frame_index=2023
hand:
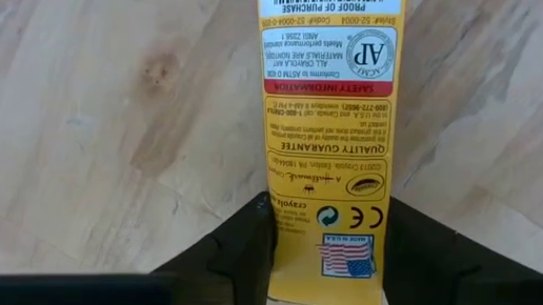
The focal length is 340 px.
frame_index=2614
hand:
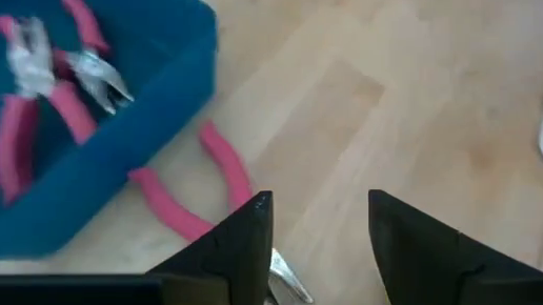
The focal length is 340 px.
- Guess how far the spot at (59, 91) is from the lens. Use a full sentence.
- The range from the camera to the spot at (59, 91) is 25 centimetres.
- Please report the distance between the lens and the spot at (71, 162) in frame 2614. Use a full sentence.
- Relative to the camera, the spot at (71, 162) in frame 2614 sits at a depth of 17 centimetres.
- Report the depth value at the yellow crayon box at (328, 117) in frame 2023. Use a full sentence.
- The distance from the camera to the yellow crayon box at (328, 117) in frame 2023 comes out to 8 centimetres.
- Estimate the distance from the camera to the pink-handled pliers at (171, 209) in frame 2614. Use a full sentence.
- The pink-handled pliers at (171, 209) in frame 2614 is at a depth of 21 centimetres.
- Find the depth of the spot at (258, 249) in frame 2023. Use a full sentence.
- The picture puts the spot at (258, 249) in frame 2023 at a depth of 8 centimetres.
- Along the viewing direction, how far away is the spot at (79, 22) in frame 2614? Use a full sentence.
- The spot at (79, 22) in frame 2614 lies at roughly 28 centimetres from the camera.
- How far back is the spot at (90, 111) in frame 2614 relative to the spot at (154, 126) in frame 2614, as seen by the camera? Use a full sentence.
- The additional distance from the camera to the spot at (90, 111) in frame 2614, beyond the spot at (154, 126) in frame 2614, is 3 centimetres.
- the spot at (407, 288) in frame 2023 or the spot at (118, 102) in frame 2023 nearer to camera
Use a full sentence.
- Of the spot at (407, 288) in frame 2023 and the spot at (118, 102) in frame 2023, the shallower in depth is the spot at (407, 288) in frame 2023.
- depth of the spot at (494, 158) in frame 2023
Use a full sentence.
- Along the camera's viewing axis, the spot at (494, 158) in frame 2023 is 10 centimetres out.
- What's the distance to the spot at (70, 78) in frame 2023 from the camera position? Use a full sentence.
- The spot at (70, 78) in frame 2023 sits 11 centimetres from the camera.
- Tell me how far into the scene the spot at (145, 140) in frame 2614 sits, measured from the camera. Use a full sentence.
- The distance from the camera to the spot at (145, 140) in frame 2614 comes out to 22 centimetres.
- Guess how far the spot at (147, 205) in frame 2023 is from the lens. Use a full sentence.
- The spot at (147, 205) in frame 2023 appears at a camera distance of 12 centimetres.
